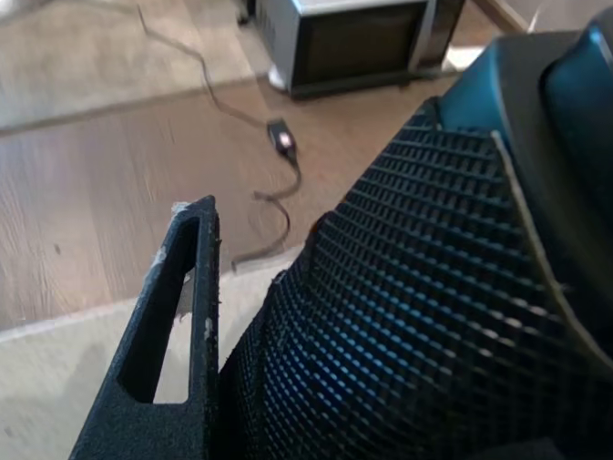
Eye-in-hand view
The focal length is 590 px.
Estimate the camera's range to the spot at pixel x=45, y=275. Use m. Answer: It's 1.237m away.
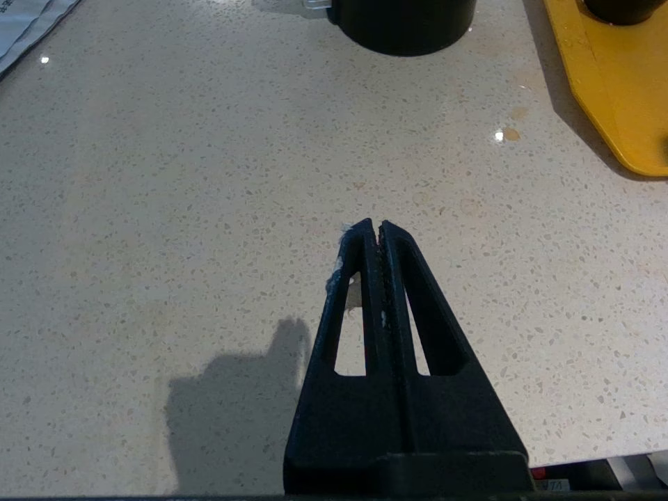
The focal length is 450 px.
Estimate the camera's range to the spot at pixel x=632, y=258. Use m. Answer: It's 0.324m away.
